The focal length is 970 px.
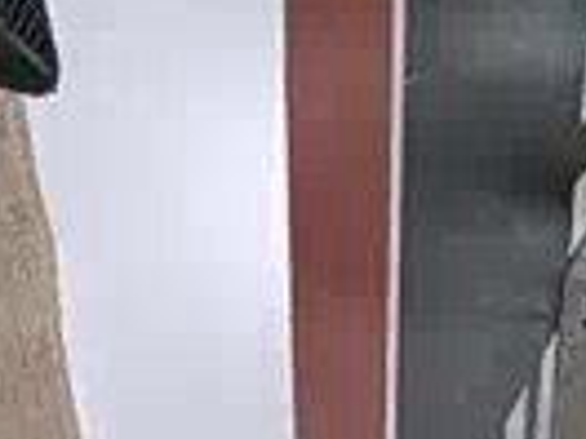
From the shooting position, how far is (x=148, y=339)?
0.435m

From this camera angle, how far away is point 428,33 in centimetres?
348.5

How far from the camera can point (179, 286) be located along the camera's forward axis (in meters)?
0.452

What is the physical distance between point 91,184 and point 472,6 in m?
3.744

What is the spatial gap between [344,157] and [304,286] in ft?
1.401

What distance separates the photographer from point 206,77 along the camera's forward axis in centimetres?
45.4

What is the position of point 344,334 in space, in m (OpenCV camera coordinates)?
(0.170, 0.371, 3.071)

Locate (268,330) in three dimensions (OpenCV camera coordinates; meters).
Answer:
(-0.012, 0.062, 0.536)

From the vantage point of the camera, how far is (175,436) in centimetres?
46.2

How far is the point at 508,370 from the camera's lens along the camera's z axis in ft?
17.263

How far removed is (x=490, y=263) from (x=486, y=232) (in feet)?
0.662

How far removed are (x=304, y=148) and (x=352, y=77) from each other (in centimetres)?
36.4

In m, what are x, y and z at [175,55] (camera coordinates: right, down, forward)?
(-0.049, -0.070, 0.432)

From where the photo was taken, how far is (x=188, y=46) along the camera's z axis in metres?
0.440

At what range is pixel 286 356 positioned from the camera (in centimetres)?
55.7

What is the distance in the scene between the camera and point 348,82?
2.873 m
